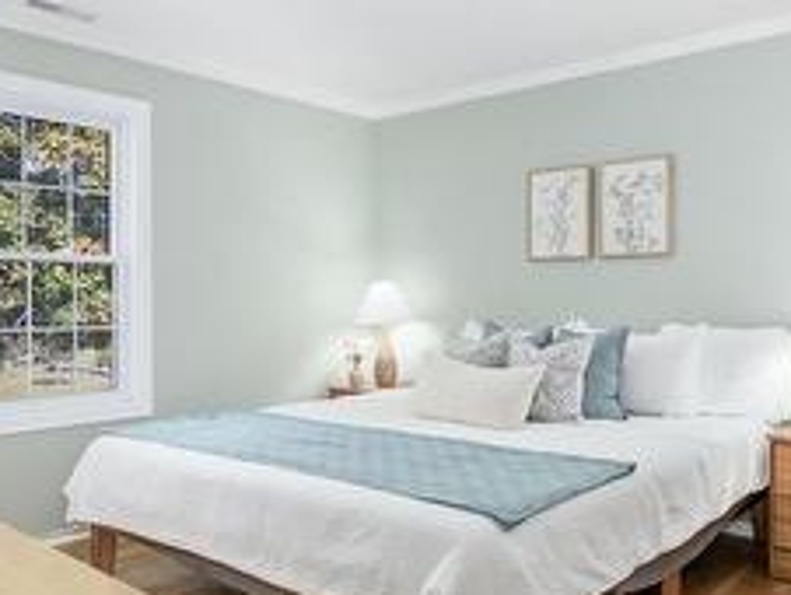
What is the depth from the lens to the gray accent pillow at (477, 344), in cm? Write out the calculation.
Edge pixels: (446, 345), (508, 345)
Physical size across the view ≈ 28.7 cm
Apparent size = 508 - 446 = 62 px
Focal length ≈ 760 px
Depth = focal length × physical size / apparent size = 760 × 28.7 / 62 = 351.8 cm
